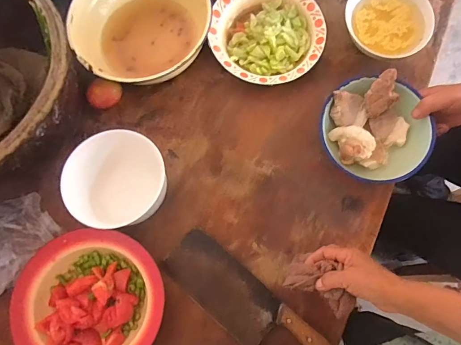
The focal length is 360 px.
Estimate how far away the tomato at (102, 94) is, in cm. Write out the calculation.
Endpoints: (86, 93), (122, 93)
Physical size ≈ 6.2 cm
Size in pixels = 122 - 86 = 36 px
Depth = focal length × physical size / size in pixels = 360 × 6.2 / 36 = 62.0 cm
